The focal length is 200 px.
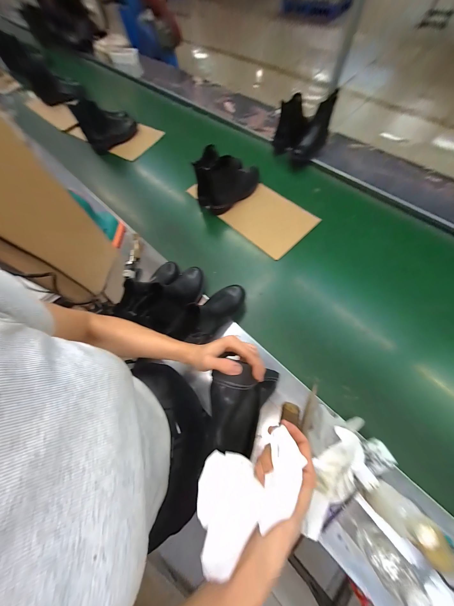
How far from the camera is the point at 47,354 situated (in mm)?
188

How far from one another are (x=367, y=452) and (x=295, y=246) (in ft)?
2.011

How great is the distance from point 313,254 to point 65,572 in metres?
0.819

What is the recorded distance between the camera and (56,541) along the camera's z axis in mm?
137

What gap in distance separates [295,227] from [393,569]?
87.6 cm

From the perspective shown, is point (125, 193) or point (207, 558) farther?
point (125, 193)

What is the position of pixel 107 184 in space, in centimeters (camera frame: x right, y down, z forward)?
(-74.8, -73.8, 125.2)

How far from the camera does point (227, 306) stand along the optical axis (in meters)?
0.572

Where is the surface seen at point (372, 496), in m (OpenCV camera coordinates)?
(0.299, 0.397, 0.411)

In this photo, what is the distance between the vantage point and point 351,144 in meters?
0.841

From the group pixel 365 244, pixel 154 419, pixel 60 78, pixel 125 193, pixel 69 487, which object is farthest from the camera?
pixel 60 78

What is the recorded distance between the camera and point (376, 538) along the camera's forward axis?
385mm

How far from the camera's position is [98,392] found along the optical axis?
0.199 metres

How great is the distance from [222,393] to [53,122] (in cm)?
191.9

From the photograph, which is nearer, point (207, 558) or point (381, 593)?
point (207, 558)

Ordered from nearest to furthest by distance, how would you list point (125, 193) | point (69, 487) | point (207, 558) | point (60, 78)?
1. point (69, 487)
2. point (207, 558)
3. point (125, 193)
4. point (60, 78)

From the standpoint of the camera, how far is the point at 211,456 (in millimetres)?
268

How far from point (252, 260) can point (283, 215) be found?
0.727 feet

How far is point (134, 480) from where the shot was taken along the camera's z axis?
0.190 meters

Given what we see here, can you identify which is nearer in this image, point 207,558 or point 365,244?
point 207,558

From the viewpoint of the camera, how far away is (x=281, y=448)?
0.867 feet

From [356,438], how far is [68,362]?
560mm

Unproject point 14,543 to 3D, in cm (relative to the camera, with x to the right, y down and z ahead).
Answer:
(-13.0, 14.8, 12.3)
